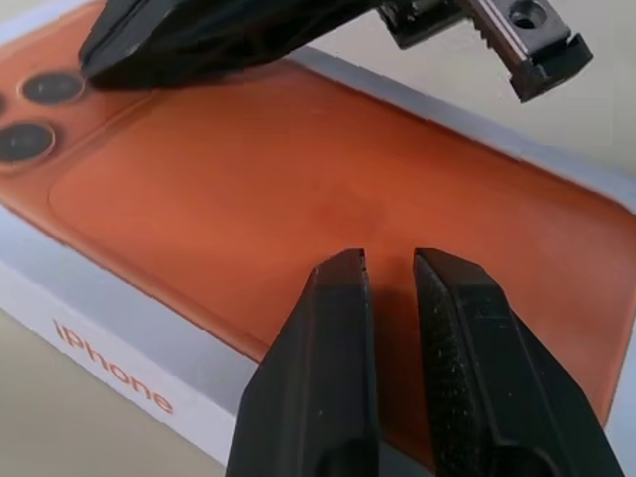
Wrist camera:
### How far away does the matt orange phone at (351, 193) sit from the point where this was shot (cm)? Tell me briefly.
Estimated at 12.3 centimetres.

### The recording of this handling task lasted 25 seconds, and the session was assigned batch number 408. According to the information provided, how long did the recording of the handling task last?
25 seconds

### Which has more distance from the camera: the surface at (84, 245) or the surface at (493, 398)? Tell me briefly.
The surface at (84, 245), by depth.

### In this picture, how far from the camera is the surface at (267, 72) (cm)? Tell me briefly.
Estimated at 14.7 centimetres.

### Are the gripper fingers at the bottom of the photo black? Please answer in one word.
Yes

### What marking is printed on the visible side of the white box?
The word "iPhone"

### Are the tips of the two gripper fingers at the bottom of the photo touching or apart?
Slightly apart

